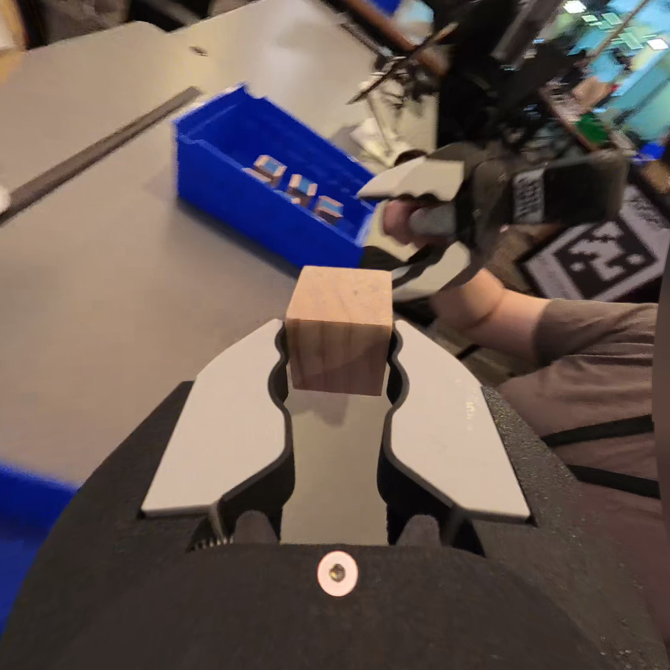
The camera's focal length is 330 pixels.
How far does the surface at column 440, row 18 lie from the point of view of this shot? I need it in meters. 1.656 meters
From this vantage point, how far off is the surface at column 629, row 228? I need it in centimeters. 69.9 centimeters
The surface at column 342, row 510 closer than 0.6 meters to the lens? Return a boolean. true
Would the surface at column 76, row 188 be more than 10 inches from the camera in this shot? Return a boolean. true
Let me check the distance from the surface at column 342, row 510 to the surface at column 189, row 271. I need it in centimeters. 34.7 centimeters
